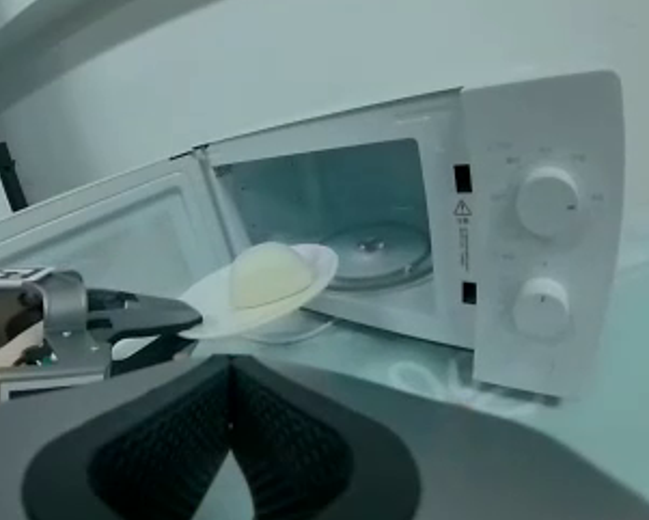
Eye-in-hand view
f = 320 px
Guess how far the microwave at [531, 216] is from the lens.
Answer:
20.0 centimeters.
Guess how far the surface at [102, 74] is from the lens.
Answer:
63.3 centimeters.
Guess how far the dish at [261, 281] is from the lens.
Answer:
29.9 centimeters.
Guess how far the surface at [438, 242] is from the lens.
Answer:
29.2 centimeters.
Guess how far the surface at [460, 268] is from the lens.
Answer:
29.2 centimeters.
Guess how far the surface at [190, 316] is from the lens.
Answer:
26.2 centimeters.
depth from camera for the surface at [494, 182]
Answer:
I'd say 21.2 centimeters.
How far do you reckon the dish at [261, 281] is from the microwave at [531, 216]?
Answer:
My estimate is 21.6 centimeters.
